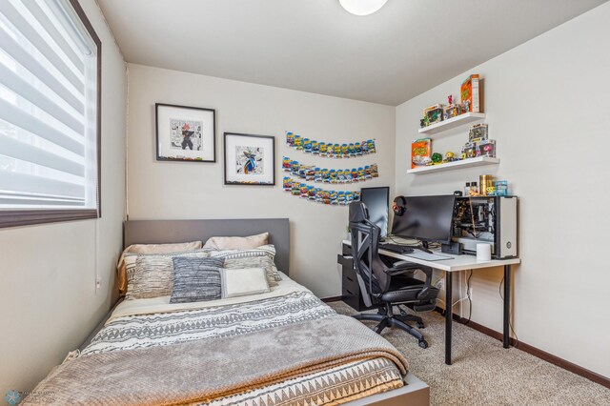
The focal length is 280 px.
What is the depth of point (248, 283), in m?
2.129
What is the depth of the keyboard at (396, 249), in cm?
272.0
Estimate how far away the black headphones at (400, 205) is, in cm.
317.2
